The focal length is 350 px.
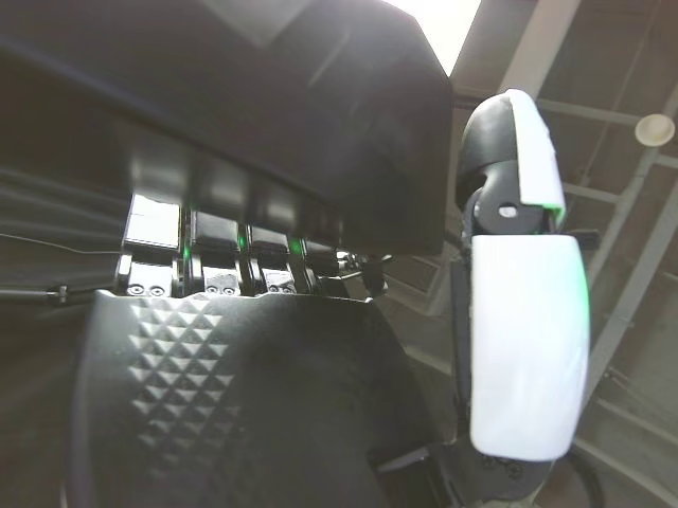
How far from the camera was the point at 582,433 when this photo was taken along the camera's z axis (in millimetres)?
2229

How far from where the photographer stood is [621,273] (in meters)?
2.051

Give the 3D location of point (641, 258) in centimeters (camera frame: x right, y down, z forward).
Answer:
(167.3, -11.8, 197.9)

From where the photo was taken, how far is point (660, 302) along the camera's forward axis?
2.088 m

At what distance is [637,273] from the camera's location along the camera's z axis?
1985mm

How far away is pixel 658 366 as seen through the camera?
2106 millimetres

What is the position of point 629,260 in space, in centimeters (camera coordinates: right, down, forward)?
(164.5, -10.9, 203.2)

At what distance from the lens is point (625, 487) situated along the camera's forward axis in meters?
2.125

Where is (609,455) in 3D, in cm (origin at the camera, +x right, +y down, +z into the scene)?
(164.7, 112.0, 217.5)

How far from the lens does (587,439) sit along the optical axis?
2.218 metres

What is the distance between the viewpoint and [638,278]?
198.5cm

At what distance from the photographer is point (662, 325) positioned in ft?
6.865
